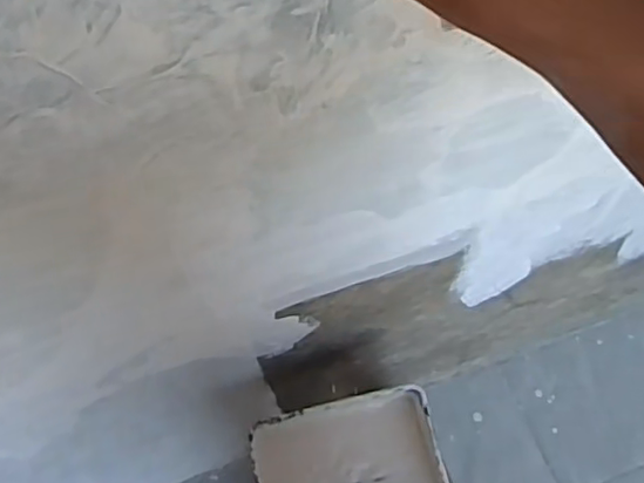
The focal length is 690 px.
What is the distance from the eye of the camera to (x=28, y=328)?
76.2cm

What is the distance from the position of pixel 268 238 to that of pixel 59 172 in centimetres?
27.9

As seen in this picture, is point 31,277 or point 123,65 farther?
point 31,277

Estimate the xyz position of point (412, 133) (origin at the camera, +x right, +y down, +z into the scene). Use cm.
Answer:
(8.9, -10.9, 67.4)

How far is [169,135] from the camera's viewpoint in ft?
1.829

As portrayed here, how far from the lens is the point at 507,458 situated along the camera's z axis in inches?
58.92

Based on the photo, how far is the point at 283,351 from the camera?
107.0cm

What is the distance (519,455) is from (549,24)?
138.9 cm

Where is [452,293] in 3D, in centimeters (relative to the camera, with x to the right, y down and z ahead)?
(20.6, 7.9, 110.5)

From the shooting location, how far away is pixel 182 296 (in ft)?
2.686

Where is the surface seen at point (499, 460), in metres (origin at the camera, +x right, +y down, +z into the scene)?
(0.371, 0.453, 1.493)

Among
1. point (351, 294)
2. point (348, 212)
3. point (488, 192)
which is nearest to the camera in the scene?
point (348, 212)

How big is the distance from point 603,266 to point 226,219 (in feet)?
2.855

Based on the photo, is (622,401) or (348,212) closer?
(348,212)

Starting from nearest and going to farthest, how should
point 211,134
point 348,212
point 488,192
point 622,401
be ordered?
point 211,134 < point 348,212 < point 488,192 < point 622,401

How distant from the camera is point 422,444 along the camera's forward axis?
107.7cm

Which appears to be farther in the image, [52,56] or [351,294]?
[351,294]

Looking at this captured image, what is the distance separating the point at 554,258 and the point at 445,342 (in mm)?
284

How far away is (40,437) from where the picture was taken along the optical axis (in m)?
1.055

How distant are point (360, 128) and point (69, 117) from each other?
10.19 inches

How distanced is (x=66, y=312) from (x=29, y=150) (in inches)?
11.18

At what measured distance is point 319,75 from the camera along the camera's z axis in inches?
21.80

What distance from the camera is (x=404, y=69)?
0.583m
